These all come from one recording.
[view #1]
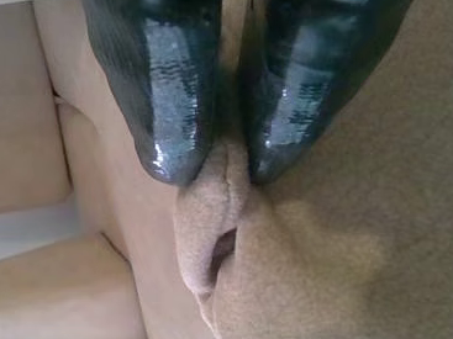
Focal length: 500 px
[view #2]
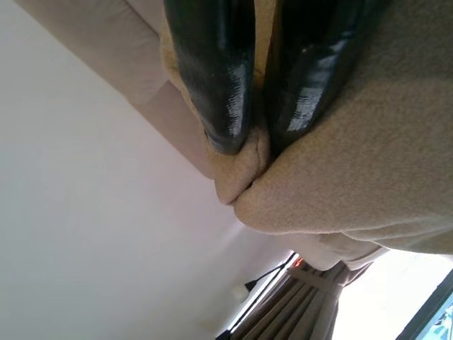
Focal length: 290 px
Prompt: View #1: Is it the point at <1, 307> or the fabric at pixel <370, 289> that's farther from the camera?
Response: the point at <1, 307>

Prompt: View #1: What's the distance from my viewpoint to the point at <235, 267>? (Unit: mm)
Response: 102 mm

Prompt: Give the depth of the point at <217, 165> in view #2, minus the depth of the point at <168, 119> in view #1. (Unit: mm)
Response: 31 mm

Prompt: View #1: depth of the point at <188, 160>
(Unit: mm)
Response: 80 mm

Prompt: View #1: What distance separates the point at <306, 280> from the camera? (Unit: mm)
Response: 97 mm

